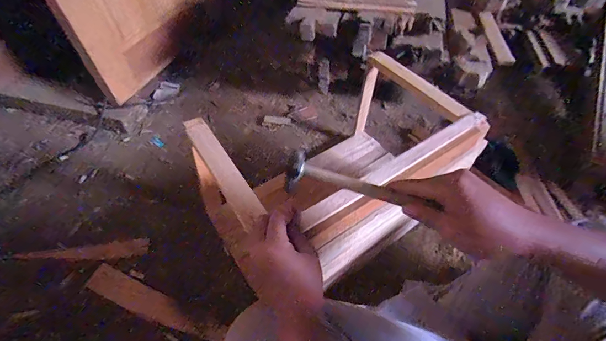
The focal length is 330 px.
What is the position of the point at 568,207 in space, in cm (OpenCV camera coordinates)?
(69.7, 9.6, 84.4)

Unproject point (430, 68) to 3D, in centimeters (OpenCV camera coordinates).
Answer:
(36.0, -28.8, 91.6)

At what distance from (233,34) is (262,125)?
15.05 inches

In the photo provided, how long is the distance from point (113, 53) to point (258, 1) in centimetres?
48.7

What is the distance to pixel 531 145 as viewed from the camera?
1.14 meters

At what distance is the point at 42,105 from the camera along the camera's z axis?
0.96 metres

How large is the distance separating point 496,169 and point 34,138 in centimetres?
132.6

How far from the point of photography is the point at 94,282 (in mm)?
683

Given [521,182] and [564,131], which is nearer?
[521,182]

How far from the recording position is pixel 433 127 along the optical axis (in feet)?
3.45

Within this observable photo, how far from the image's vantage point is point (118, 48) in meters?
0.96

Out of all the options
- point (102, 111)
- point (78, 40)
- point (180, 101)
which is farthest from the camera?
point (180, 101)

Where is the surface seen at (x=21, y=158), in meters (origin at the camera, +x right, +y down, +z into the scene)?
(-0.775, -0.035, 0.920)

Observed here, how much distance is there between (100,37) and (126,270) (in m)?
0.63

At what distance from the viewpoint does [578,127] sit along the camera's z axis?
105.6cm

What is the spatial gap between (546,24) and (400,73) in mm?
852

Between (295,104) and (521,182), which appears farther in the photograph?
(295,104)

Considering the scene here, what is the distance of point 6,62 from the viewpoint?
906 mm

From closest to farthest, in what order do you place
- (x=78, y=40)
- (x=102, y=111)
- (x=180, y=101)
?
(x=78, y=40)
(x=102, y=111)
(x=180, y=101)

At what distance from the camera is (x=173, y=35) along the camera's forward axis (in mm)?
1158

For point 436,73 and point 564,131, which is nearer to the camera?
point 436,73

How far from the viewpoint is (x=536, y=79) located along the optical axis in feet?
3.37

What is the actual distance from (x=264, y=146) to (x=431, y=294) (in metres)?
0.66
